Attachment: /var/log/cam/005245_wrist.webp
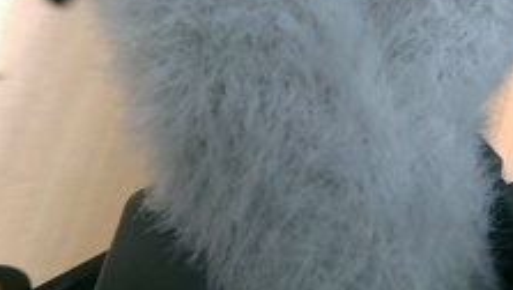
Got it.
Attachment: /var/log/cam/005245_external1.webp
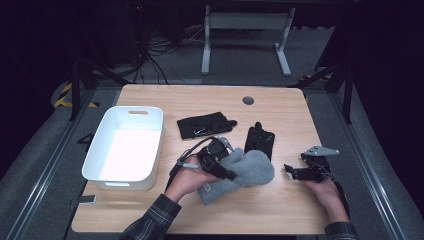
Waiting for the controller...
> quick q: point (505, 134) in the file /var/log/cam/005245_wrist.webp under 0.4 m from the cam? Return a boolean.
true
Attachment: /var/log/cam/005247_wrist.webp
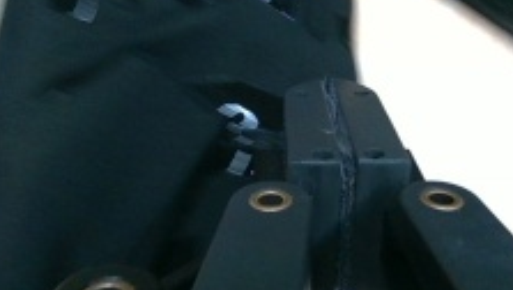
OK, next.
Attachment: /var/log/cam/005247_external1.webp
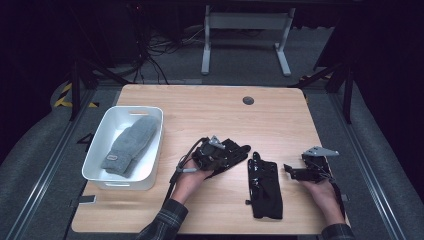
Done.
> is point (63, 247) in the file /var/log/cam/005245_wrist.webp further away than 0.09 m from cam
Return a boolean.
true
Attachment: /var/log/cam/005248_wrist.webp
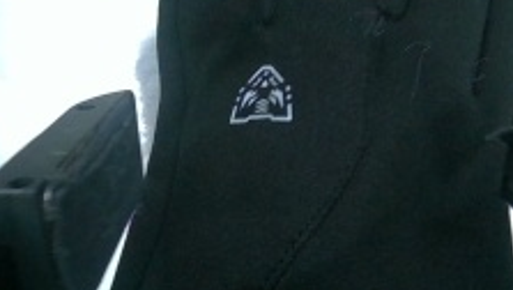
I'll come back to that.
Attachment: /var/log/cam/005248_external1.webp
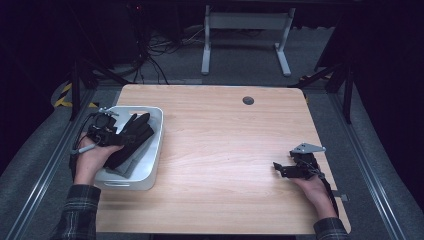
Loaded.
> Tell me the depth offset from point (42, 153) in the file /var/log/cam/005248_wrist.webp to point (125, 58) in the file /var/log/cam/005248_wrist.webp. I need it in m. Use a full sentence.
With point (42, 153) in the file /var/log/cam/005248_wrist.webp set to zero depth, point (125, 58) in the file /var/log/cam/005248_wrist.webp sits at 0.131 m.
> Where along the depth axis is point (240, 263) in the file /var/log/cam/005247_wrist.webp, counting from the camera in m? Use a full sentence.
The z-distance from the camera to point (240, 263) in the file /var/log/cam/005247_wrist.webp is 0.064 m.
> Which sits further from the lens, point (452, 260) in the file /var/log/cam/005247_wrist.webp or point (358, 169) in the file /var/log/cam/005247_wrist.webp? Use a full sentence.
From the camera's viewpoint, the farther of point (358, 169) in the file /var/log/cam/005247_wrist.webp and point (452, 260) in the file /var/log/cam/005247_wrist.webp is point (358, 169) in the file /var/log/cam/005247_wrist.webp.
